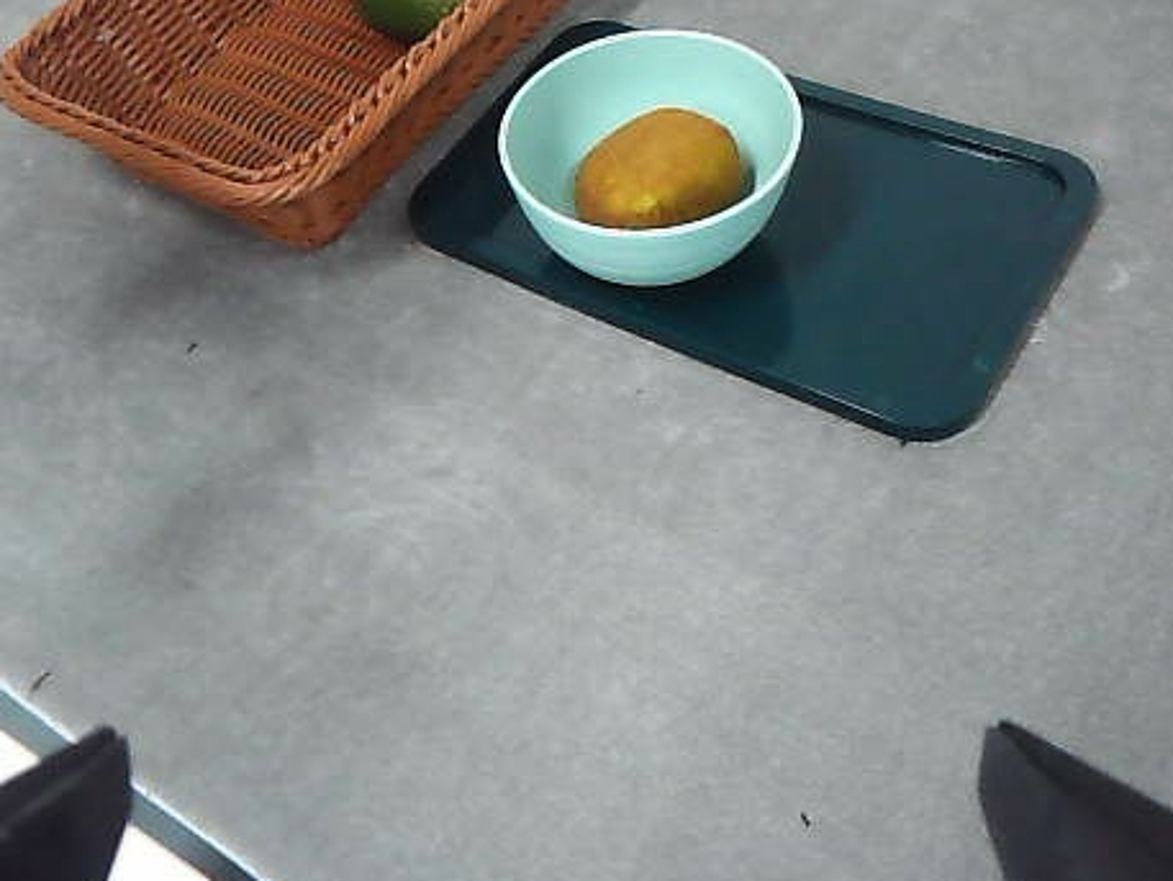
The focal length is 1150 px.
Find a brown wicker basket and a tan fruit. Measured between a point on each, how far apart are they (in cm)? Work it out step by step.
Brown wicker basket: pixel (224, 65), depth ≈ 59.4 cm
Tan fruit: pixel (663, 168), depth ≈ 46.2 cm
Gap in the image plane ≈ 22.9 cm
Depth gap = 59.4 - 46.2 = 13.2 cm
Straight-line distance = √(gap in the image plane² + depth gap²) = √(22.9² + 13.2²) = 26.4 cm
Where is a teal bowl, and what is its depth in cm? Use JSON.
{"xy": [617, 235], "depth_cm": 44.0}
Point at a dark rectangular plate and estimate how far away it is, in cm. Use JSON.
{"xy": [920, 255], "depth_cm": 47.8}
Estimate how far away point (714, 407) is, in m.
0.454
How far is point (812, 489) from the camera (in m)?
0.427
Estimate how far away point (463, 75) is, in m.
0.544
